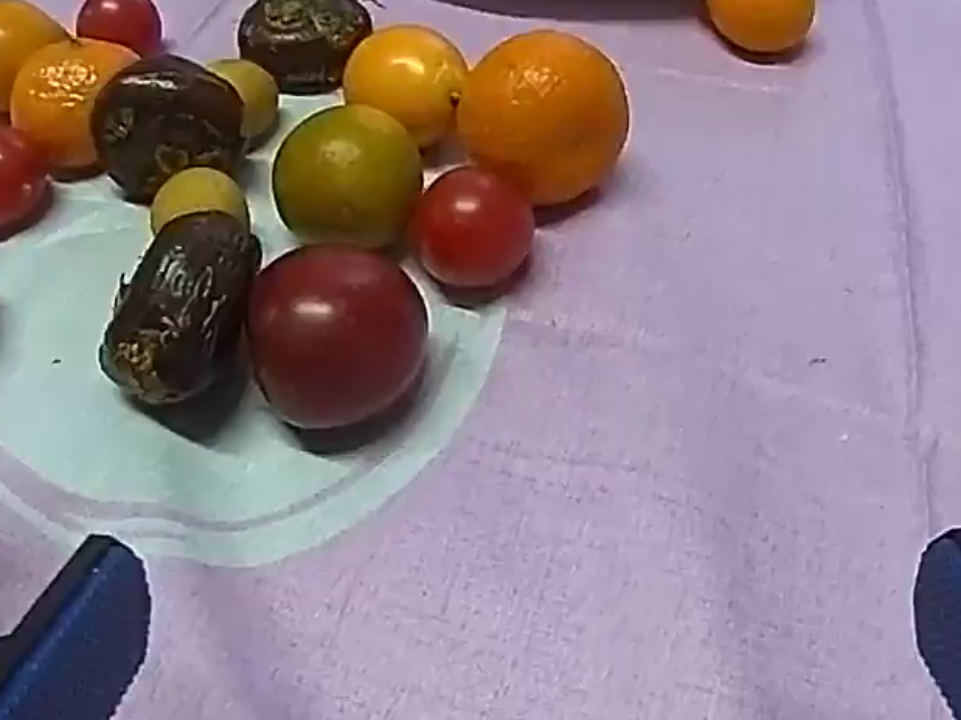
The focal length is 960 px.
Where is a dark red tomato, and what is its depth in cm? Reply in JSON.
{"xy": [337, 337], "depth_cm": 18.3}
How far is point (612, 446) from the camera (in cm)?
20.4
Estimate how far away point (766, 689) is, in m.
0.164
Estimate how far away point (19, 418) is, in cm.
19.5
